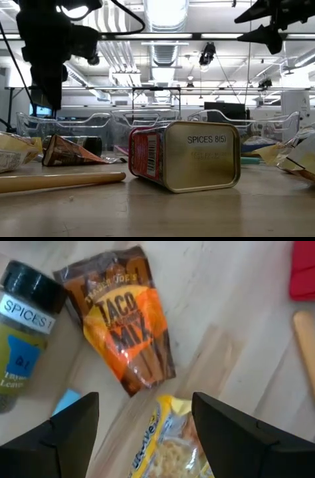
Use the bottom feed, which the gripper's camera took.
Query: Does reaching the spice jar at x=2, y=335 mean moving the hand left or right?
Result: left
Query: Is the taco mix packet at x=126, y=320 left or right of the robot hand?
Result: left
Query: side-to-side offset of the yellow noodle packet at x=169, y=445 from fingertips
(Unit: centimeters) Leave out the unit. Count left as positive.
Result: -2.4
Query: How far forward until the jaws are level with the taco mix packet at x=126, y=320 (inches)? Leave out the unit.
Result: 3.0
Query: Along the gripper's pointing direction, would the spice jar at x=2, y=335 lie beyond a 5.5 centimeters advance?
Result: no
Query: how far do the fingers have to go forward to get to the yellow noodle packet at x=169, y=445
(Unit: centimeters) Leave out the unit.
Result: 4.6
